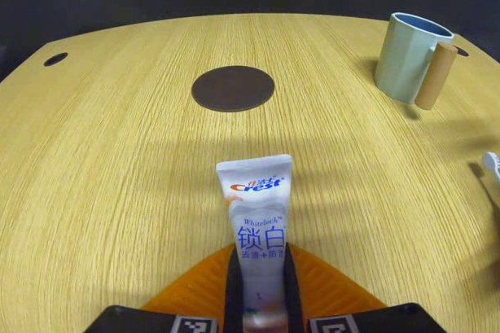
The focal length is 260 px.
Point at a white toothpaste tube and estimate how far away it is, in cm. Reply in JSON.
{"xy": [260, 241], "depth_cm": 12.6}
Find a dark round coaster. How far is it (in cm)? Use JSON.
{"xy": [231, 88], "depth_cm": 26.7}
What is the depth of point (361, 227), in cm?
15.8
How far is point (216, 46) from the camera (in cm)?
34.3
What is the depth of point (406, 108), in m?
0.251
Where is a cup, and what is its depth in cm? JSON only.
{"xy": [415, 33], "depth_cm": 20.1}
